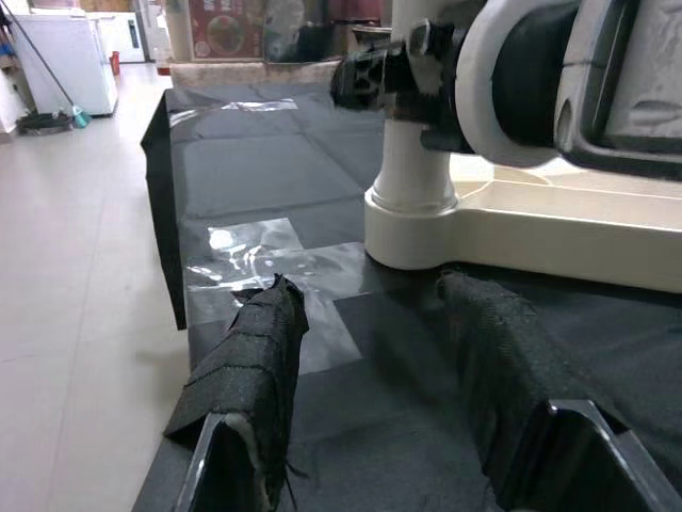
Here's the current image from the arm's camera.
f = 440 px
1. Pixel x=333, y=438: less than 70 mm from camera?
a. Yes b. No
b
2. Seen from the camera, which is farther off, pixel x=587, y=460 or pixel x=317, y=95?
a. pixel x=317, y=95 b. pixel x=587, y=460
a
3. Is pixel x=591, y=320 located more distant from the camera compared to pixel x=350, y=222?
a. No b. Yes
a
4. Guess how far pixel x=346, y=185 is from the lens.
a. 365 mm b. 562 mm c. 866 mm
a
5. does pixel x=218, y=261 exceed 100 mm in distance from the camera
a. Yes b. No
a
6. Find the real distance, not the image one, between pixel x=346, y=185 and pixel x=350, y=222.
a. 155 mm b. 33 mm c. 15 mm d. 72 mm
d
